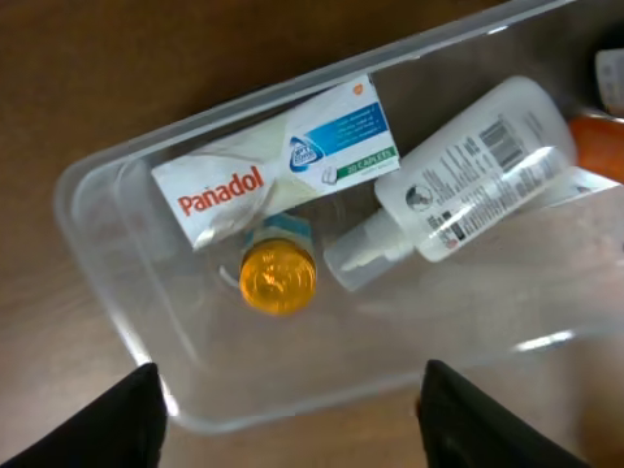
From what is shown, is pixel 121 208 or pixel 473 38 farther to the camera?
pixel 121 208

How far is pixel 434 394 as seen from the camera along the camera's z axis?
8.7cm

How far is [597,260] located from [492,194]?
0.118 metres

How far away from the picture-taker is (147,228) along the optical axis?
0.259 meters

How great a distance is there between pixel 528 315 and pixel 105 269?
286 millimetres

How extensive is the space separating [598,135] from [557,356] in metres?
0.170

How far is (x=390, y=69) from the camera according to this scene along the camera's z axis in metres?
0.234

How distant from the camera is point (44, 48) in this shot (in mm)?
221

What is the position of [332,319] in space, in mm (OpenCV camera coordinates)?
(13, 58, 288)

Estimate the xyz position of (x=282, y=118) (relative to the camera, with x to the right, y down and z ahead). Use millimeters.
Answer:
(-14, -55, 200)

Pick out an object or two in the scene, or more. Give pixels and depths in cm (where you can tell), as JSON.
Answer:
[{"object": "clear container", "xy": [107, 280]}, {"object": "clear spray bottle", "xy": [471, 169]}, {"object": "Panadol box", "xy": [269, 163], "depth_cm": 20.7}, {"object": "small yellow-capped bottle", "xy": [276, 276], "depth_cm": 21.1}]

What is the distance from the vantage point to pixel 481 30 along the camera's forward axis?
229 millimetres

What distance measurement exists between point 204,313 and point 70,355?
0.334 feet

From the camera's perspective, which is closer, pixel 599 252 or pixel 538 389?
pixel 599 252

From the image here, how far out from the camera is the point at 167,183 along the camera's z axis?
0.213 metres

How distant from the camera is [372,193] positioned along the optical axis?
256mm

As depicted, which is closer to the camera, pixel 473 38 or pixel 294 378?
pixel 473 38

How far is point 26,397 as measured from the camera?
29.8cm
